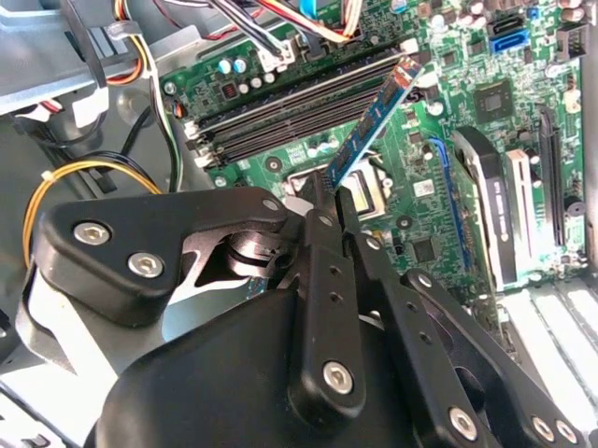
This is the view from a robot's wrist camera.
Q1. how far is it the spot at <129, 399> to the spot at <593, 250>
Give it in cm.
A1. Approximately 32 centimetres.

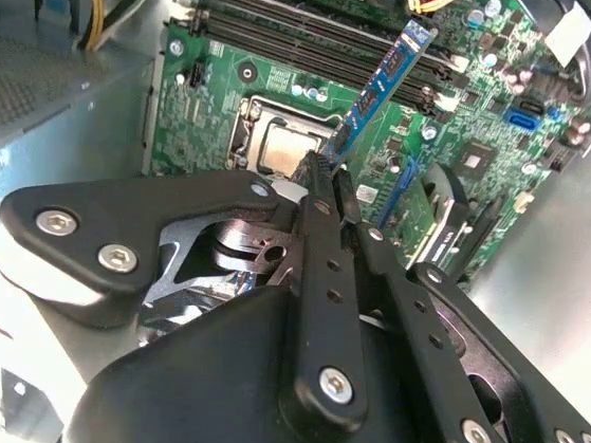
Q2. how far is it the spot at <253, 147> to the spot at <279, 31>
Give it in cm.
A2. Approximately 7 centimetres.

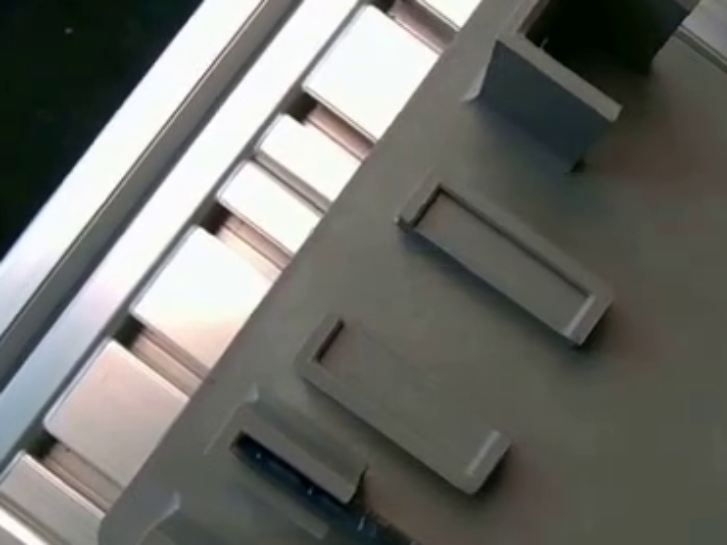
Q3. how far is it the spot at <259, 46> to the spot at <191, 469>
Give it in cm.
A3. Approximately 12 centimetres.

